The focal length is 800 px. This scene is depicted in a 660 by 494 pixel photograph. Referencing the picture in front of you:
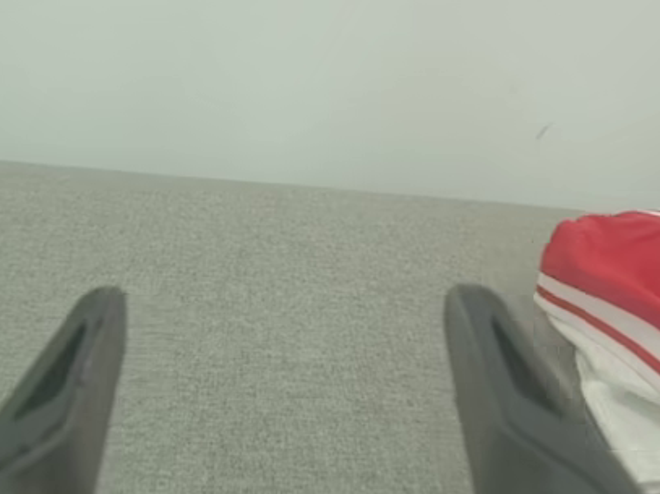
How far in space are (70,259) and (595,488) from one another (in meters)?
0.29

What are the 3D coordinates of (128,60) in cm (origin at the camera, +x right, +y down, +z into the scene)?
(-14.7, -13.5, 56.7)

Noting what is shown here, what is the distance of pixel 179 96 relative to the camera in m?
0.58

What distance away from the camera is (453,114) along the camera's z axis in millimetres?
618

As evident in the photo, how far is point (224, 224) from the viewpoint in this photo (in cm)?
38.9

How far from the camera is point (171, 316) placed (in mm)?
306

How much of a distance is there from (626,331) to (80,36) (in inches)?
16.97

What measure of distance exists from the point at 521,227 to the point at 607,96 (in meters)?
0.24

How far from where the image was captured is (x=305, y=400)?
0.897 feet

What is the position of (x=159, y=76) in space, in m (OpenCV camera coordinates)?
(-0.126, -0.125, 0.575)

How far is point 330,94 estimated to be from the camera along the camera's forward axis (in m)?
0.60

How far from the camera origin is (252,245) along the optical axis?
1.220ft

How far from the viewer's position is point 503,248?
0.41m

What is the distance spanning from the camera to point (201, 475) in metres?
0.24

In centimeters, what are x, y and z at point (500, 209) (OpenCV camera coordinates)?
(9.9, -2.1, 46.5)
